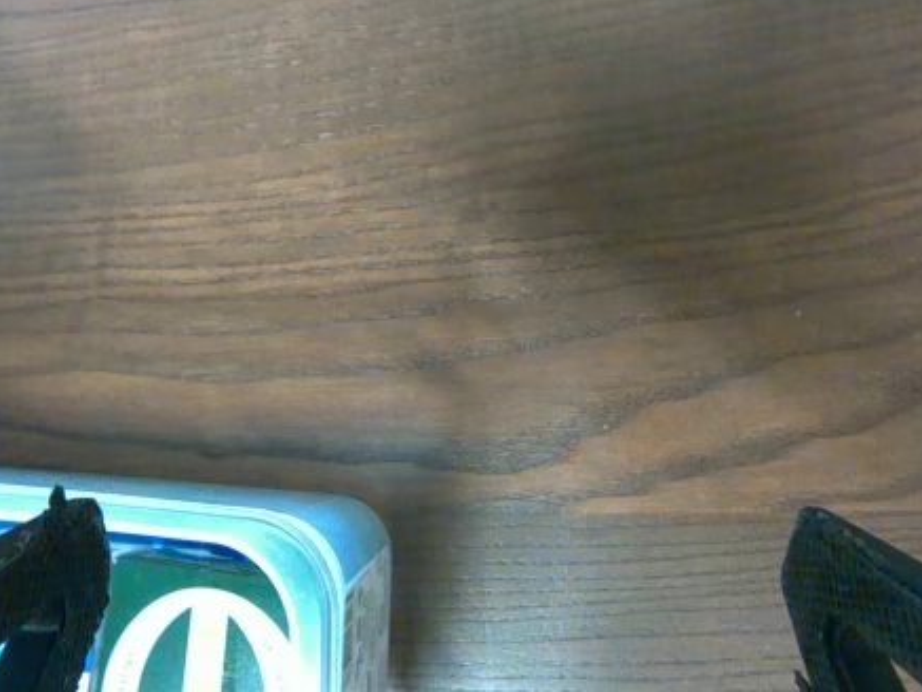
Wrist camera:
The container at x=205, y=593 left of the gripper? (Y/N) Y.
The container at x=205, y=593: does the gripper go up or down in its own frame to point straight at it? Down.
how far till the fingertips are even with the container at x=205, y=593 About 5.7 centimetres.
